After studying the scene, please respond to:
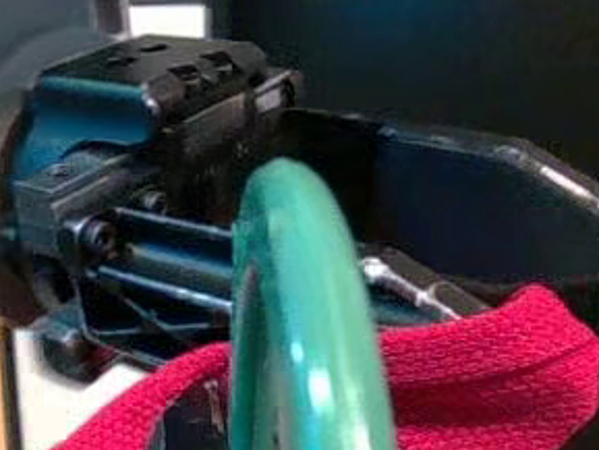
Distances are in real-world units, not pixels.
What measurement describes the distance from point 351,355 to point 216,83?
10.6 cm

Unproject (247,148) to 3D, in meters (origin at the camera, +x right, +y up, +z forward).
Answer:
(-0.011, 0.015, 0.169)

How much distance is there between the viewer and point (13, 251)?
5.97 inches

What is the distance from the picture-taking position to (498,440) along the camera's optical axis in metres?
0.090

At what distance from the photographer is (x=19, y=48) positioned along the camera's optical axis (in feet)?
0.509

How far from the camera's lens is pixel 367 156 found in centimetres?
17.1

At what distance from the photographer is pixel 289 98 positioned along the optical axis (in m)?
0.179

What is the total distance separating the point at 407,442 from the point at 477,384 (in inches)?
0.40

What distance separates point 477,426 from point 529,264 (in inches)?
2.38

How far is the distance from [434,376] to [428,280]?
2.5 cm

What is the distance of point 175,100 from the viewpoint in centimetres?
14.5

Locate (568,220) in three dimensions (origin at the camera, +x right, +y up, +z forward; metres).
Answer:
(0.042, 0.000, 0.139)

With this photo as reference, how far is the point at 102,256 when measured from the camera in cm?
13.8

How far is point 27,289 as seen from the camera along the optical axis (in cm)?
15.9

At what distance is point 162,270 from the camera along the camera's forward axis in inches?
5.19

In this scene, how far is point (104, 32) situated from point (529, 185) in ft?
0.296

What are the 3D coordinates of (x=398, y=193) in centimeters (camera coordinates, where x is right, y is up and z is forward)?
(1.8, 0.6, 16.5)
